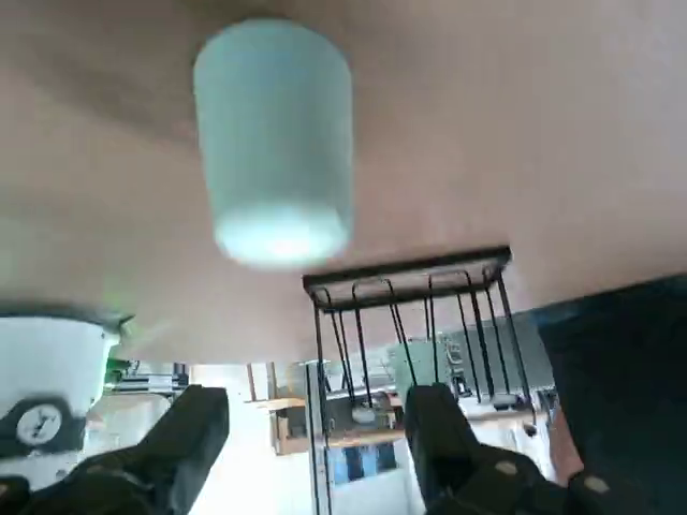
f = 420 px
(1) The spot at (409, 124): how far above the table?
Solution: 0 mm
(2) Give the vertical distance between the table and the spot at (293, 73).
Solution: 24 mm
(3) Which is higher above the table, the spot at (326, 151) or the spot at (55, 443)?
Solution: The spot at (55, 443)
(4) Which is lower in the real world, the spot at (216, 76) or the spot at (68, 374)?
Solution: The spot at (216, 76)
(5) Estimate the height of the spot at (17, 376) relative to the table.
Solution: 75 mm
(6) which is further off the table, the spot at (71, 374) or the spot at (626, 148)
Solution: The spot at (71, 374)
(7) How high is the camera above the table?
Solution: 157 mm
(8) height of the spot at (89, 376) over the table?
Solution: 73 mm
